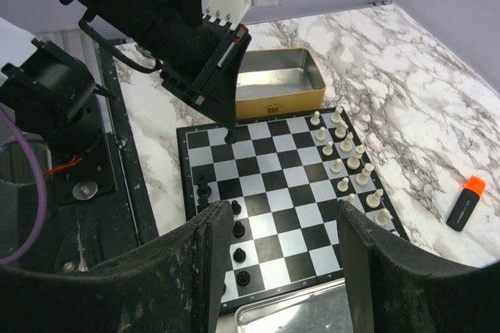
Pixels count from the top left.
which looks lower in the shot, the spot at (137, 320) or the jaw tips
the spot at (137, 320)
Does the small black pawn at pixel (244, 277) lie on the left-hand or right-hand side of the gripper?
left
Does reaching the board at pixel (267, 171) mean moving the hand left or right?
left
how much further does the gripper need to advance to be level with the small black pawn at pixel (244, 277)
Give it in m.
0.047
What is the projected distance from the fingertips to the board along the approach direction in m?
0.198
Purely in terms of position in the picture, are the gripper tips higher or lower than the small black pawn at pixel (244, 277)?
higher
